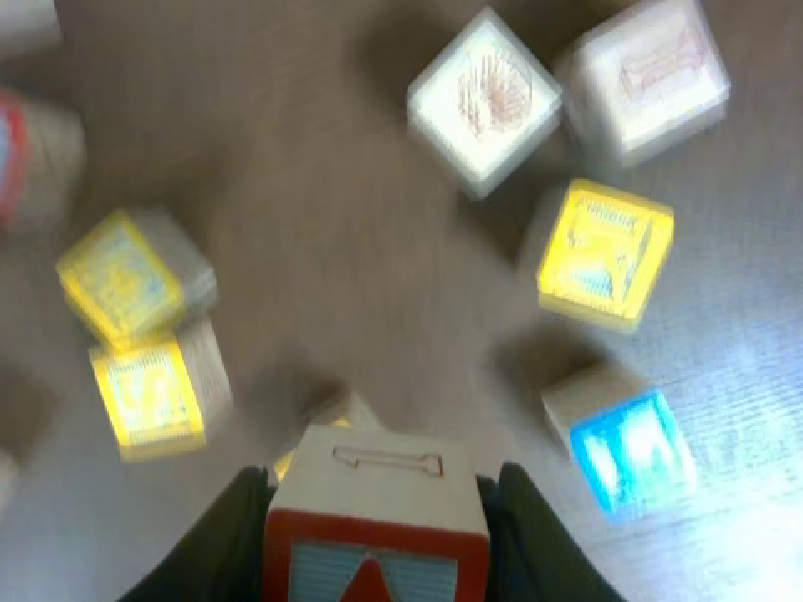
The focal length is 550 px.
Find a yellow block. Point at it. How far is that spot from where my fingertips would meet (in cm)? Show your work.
Where the fingertips would meet: at (348, 498), depth ≈ 9.5 cm
Yellow block: at (609, 244), depth ≈ 15.3 cm
Forward = object depth - fingertip depth = 15.3 - 9.5 = 5.8 cm
Right of the fingertips ≈ 7.3 cm
Down from the fingertips ≈ -5.0 cm
Distance = sqrt(forward^2 + right^2 + down^2) = sqrt(5.8^2 + 7.3^2 + (-5.0)^2) = 10.6 cm
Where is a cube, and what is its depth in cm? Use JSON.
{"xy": [643, 74], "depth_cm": 14.3}
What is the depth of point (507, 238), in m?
0.185
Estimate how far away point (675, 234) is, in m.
0.180
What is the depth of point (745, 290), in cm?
18.1
